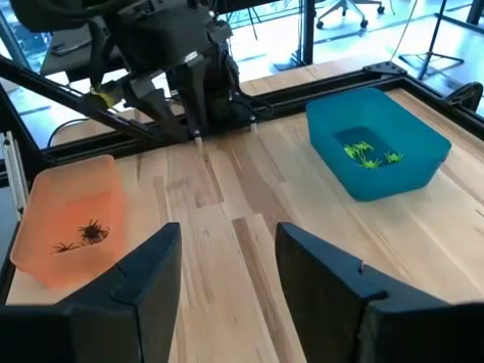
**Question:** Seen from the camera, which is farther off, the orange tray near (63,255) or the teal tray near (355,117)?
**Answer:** teal tray

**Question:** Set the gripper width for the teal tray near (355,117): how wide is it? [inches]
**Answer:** 8.1

